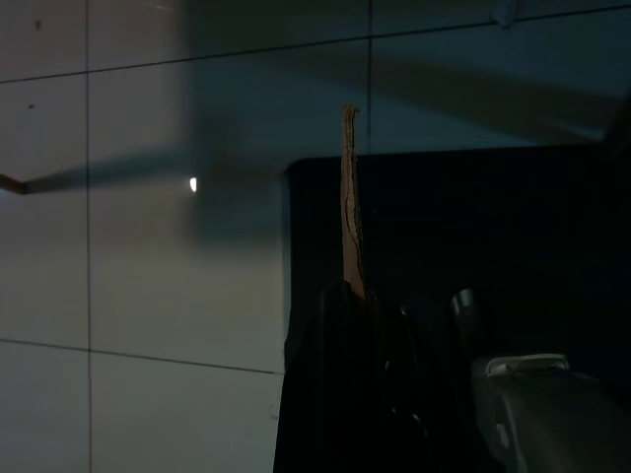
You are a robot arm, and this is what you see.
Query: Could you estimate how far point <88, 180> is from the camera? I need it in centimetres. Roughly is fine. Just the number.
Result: 83
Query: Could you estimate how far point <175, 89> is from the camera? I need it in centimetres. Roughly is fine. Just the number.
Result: 78
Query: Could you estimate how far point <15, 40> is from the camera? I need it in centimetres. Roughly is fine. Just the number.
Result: 88
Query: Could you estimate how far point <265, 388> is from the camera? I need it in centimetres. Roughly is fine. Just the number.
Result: 71
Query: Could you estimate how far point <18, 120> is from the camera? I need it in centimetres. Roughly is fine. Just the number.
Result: 87
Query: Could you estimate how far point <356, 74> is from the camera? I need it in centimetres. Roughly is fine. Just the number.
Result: 68
